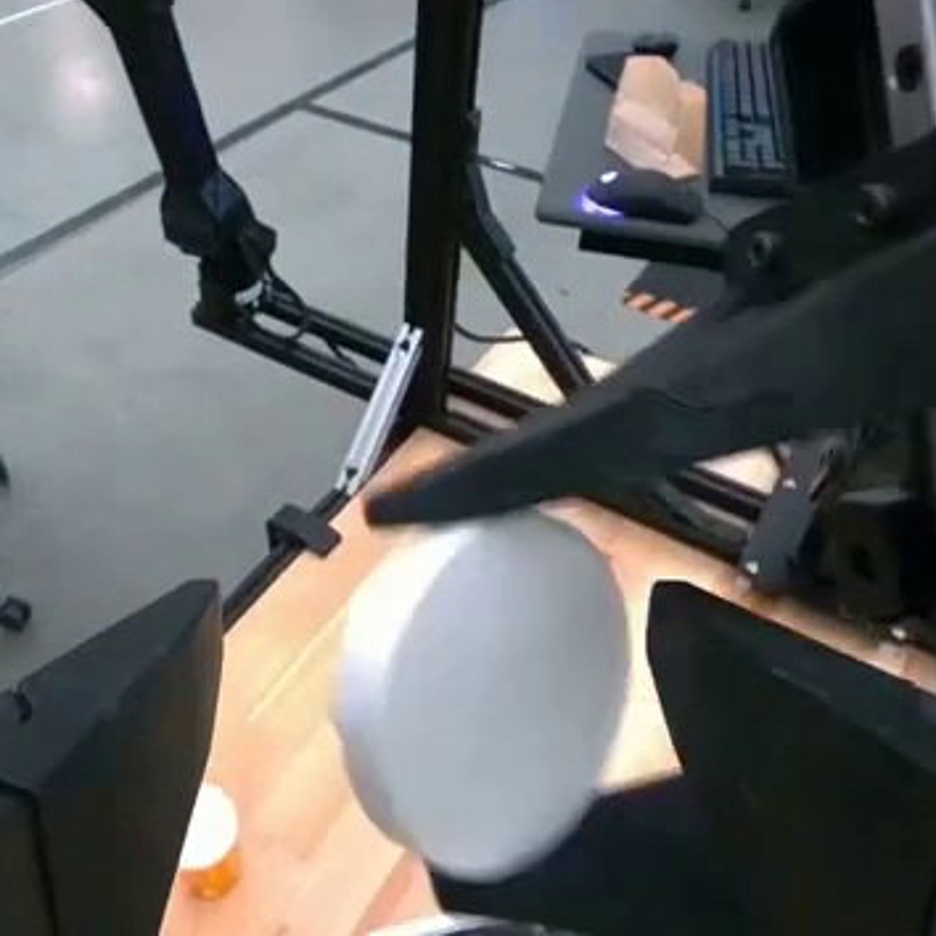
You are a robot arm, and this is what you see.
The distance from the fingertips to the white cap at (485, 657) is 0.6in.
